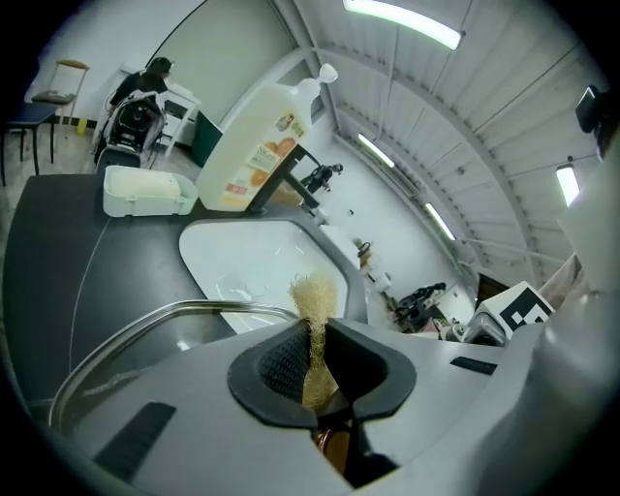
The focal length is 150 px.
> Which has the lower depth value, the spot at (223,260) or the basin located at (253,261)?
spot at (223,260)
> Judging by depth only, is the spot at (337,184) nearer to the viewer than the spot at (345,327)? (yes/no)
no
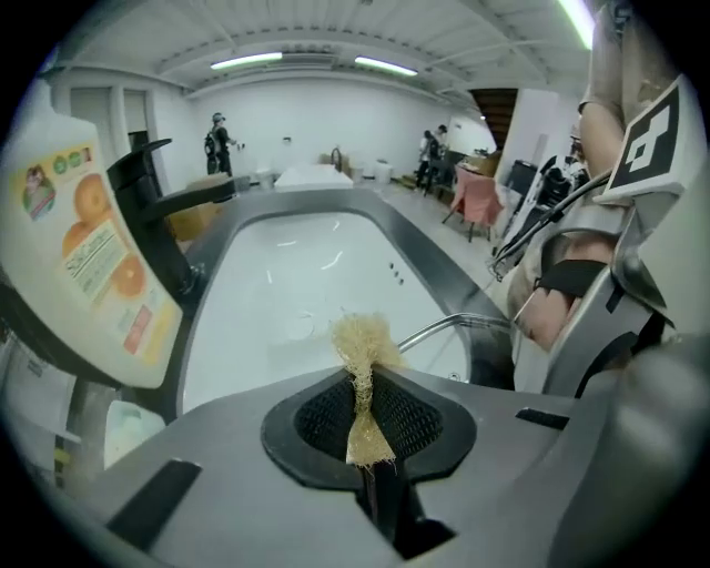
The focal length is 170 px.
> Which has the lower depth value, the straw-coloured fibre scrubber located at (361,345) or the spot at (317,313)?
straw-coloured fibre scrubber located at (361,345)
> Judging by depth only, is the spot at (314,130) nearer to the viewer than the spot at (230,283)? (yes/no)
no
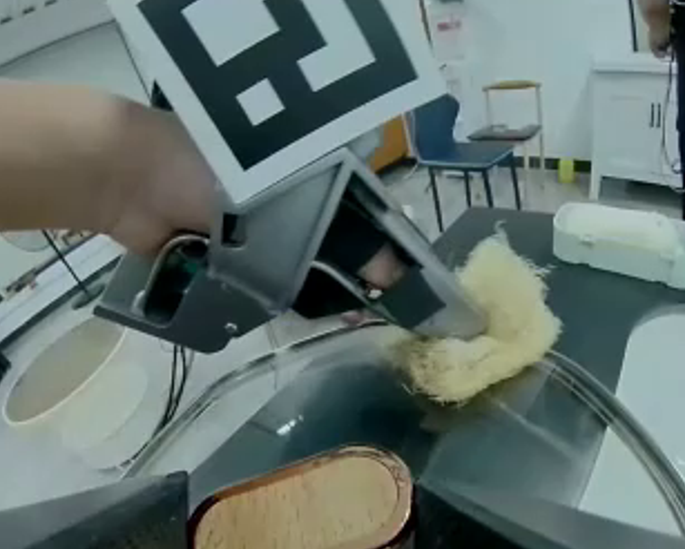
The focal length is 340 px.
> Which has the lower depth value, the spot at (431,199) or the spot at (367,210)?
spot at (367,210)
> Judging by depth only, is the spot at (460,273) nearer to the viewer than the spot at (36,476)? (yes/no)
yes
